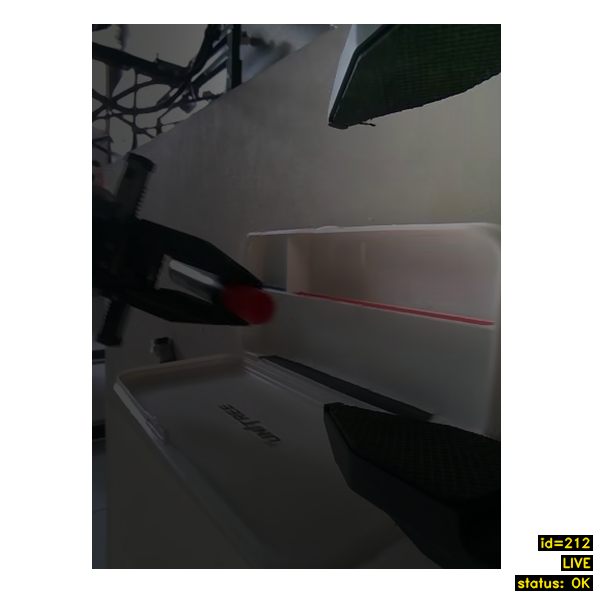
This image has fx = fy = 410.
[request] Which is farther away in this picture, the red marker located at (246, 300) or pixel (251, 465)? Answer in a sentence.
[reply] Of the red marker located at (246, 300) and pixel (251, 465), the camera is farther from the red marker located at (246, 300).
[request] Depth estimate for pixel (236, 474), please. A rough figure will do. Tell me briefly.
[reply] Pixel (236, 474) is at a depth of 15 cm.
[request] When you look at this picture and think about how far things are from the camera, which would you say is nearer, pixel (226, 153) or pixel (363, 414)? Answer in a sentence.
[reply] For pixel (226, 153) versus pixel (363, 414), closer to the camera is pixel (363, 414).
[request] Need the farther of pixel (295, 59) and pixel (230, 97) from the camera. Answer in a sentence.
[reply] In this photo, of pixel (295, 59) and pixel (230, 97), the more distant one is pixel (230, 97).
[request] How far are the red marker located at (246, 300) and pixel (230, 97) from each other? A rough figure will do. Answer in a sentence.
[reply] The Euclidean distance from the red marker located at (246, 300) to pixel (230, 97) measures 22 cm.
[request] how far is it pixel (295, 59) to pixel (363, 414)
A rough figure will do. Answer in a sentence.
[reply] A straight line from pixel (295, 59) to pixel (363, 414) would be 25 cm long.
